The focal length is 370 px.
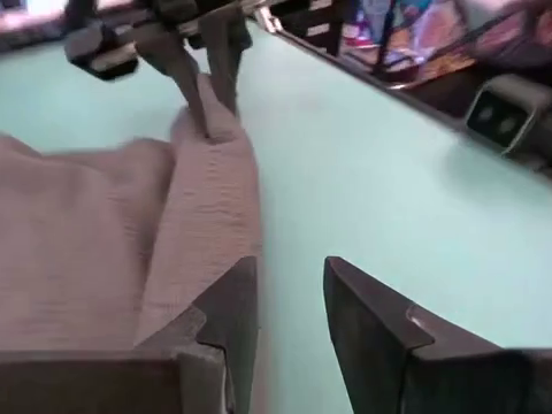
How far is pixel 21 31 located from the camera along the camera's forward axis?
44.7 cm

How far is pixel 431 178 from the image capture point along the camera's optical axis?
0.313m

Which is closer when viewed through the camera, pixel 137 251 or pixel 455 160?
pixel 137 251

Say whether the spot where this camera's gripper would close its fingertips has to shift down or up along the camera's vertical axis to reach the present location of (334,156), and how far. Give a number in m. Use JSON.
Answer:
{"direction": "up", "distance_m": 0.063}

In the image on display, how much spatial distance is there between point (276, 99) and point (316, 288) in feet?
0.746

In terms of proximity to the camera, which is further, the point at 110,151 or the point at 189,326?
the point at 110,151

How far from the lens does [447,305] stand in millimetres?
228

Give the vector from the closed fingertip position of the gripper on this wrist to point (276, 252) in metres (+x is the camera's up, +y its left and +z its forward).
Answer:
(-0.010, 0.004, 0.139)

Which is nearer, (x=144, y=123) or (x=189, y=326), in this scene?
(x=189, y=326)

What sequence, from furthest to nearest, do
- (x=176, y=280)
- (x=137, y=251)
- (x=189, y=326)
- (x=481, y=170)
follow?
(x=481, y=170)
(x=137, y=251)
(x=176, y=280)
(x=189, y=326)

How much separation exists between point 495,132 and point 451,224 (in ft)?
0.325

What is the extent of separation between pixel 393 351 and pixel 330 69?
42.5 centimetres

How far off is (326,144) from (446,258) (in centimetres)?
14.3

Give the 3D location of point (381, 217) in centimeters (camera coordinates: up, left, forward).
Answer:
(-0.8, -7.7, 27.9)

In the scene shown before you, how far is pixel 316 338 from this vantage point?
0.208 metres

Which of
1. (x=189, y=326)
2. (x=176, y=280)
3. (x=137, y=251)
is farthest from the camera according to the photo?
(x=137, y=251)

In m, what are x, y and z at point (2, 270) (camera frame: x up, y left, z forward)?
(-0.039, 0.168, 0.217)

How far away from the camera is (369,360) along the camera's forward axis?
74 millimetres

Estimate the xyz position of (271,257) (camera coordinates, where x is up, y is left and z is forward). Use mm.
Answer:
(-33, 3, 247)

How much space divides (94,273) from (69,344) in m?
0.044

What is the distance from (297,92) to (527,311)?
0.935 feet

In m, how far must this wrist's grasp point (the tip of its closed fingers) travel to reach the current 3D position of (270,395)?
0.105

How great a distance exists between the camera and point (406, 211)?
0.285 metres

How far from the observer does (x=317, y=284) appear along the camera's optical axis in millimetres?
234

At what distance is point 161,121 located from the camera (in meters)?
0.349

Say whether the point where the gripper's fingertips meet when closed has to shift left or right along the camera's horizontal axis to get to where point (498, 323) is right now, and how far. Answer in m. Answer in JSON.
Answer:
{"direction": "right", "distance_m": 0.125}

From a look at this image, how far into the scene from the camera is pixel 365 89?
41.4cm
